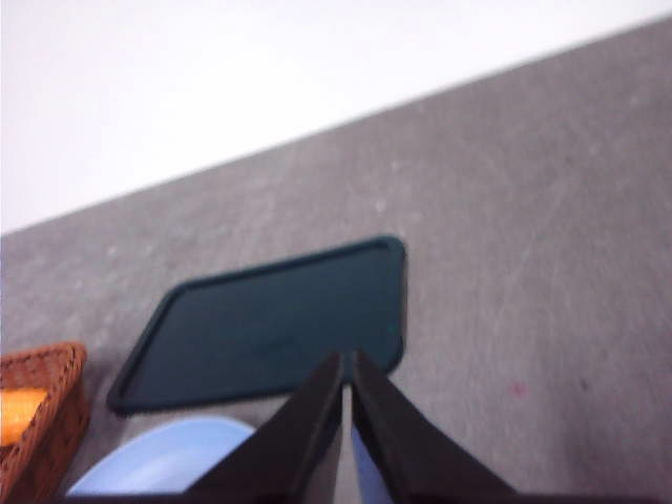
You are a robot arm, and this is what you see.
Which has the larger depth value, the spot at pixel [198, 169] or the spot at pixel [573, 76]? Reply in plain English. The more distant is the spot at pixel [198, 169].
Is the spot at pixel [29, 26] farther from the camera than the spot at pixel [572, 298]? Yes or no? yes
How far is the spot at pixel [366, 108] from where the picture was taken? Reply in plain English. Somewhere near 736 millimeters.
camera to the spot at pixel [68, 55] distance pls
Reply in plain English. 731 millimeters.
